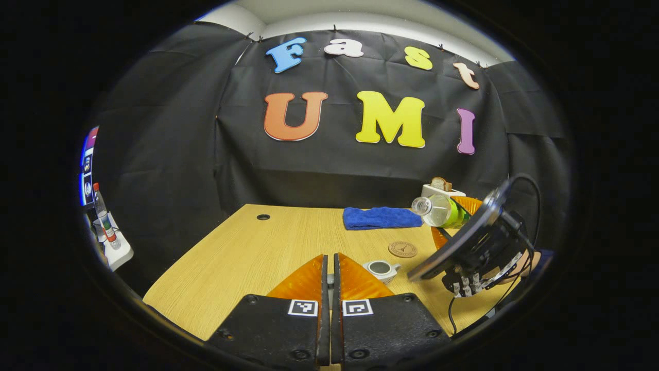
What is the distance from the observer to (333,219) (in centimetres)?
63.7

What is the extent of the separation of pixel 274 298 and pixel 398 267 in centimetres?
29.0

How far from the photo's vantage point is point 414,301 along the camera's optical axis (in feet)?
0.19

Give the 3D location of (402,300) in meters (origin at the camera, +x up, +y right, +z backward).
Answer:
(-0.066, 0.039, -0.062)

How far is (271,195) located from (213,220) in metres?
0.36

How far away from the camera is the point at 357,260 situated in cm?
37.1

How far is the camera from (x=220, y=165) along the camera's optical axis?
26.99 inches

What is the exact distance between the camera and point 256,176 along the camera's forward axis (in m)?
0.72

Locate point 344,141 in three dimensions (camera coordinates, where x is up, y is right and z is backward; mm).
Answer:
(236, 68, -692)

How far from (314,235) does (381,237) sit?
21.4 cm

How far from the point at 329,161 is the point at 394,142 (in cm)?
31.3

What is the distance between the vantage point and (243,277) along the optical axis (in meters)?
0.26

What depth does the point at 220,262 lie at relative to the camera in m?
0.30

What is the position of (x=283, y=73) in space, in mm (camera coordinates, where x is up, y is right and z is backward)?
(690, -237, -635)

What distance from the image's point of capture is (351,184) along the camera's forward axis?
28.37 inches

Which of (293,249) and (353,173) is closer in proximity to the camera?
(293,249)

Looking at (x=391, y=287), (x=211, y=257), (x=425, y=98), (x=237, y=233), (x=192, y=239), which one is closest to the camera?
(x=391, y=287)

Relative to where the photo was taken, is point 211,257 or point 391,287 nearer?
point 391,287

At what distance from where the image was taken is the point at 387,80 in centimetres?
61.6

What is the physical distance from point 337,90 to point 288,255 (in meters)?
0.79

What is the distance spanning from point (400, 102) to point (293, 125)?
0.52m

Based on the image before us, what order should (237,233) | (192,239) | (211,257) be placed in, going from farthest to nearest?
(192,239), (237,233), (211,257)

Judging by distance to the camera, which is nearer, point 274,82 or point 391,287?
point 391,287
